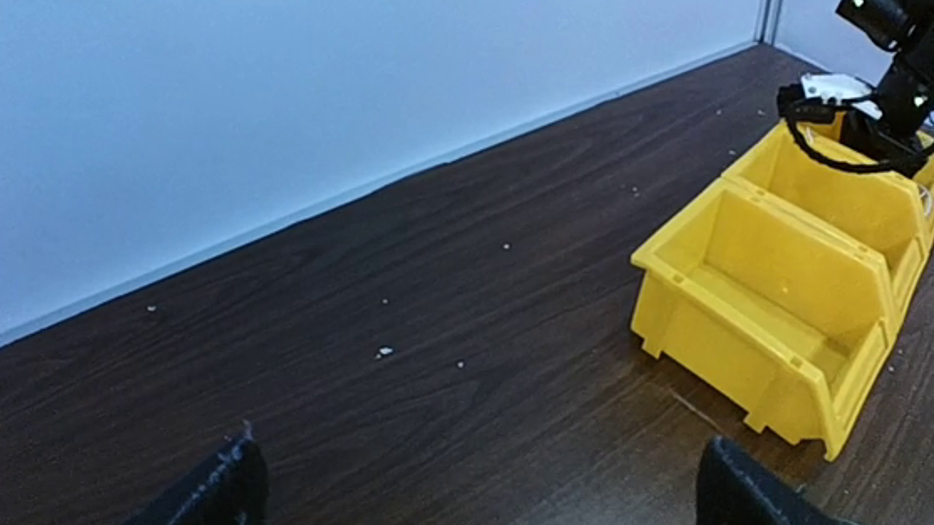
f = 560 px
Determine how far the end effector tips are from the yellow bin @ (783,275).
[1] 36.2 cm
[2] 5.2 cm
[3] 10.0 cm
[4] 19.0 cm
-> [1]
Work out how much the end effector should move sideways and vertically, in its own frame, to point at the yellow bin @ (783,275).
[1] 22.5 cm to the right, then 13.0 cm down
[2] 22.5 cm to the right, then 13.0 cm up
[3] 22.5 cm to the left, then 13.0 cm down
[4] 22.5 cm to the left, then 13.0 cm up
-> [1]
